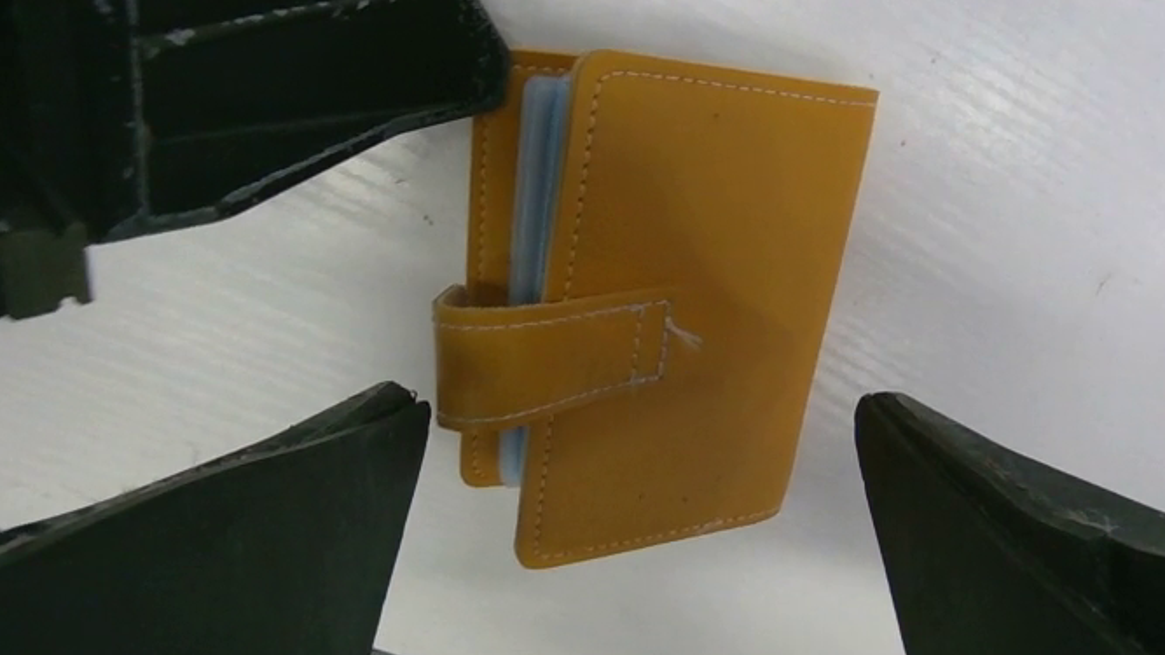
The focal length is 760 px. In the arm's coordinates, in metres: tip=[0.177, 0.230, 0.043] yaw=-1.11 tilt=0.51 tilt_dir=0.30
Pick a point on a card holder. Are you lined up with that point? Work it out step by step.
Card holder: pixel (643, 371)
Spot straight below the gripper: (634, 381)
Gap right in the image ≈ 0.002 m
Gap up in the image ≈ 0.001 m
Image right, in the arm's axes = (cos(yaw), sin(yaw)) = (cos(-1.11), sin(-1.11)) = (0.445, -0.896)
Image up, in the arm's axes = (-sin(yaw), cos(yaw)) = (0.896, 0.445)
Move = gap right × image right + gap up × image up = 0.002 × (0.445, -0.896) + 0.001 × (0.896, 0.445) = (0.002, -0.001) m
Target = tip + move = (0.177, 0.230) + (0.002, -0.001) = (0.179, 0.229) m
Length of the move = √(0.002² + (-0.001)²) = 0.002 m
Lined up (within 0.02 m)? 0.002 < 0.02, so yes
